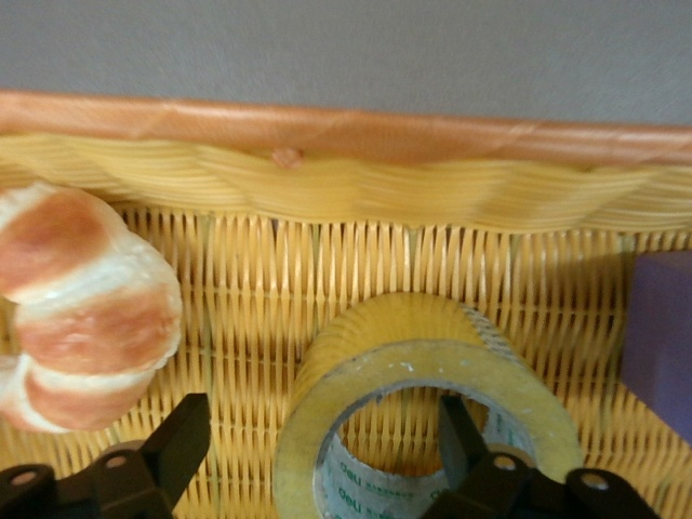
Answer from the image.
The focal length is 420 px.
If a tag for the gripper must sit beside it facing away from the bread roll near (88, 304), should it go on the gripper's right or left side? right
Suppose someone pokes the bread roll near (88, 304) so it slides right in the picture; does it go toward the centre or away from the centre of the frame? toward the centre
